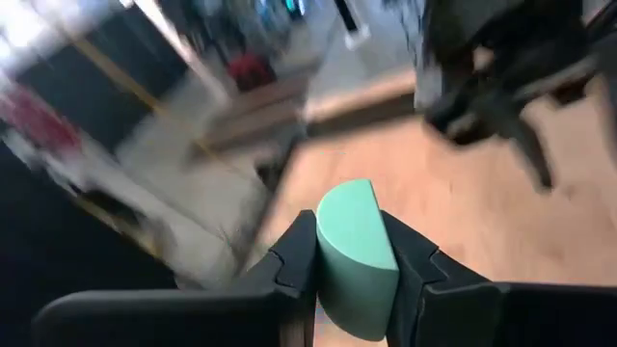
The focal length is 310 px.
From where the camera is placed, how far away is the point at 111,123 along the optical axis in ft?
11.708

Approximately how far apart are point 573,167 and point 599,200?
2.11 inches

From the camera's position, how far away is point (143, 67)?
3.708m

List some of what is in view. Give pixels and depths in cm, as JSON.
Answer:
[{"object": "cyan block", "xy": [356, 253], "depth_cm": 7.9}]

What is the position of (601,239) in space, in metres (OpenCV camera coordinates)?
(0.293, 0.063, 0.312)

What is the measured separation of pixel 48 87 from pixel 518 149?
4.159 m

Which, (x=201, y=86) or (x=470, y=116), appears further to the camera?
(x=201, y=86)

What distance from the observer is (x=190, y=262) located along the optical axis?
2.219 meters

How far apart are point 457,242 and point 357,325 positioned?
34.8 cm

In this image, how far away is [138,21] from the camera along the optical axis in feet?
11.782

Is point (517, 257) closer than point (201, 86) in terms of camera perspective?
Yes

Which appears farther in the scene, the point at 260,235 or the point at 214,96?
the point at 214,96

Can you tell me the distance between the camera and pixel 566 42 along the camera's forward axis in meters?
0.204

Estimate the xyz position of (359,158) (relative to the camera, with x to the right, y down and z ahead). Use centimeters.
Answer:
(9.3, -3.5, 60.2)

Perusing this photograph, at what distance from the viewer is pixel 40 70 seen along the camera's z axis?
3091 millimetres

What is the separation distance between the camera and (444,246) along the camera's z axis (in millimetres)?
392

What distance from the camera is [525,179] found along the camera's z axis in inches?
15.64

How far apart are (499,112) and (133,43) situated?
14.108 feet
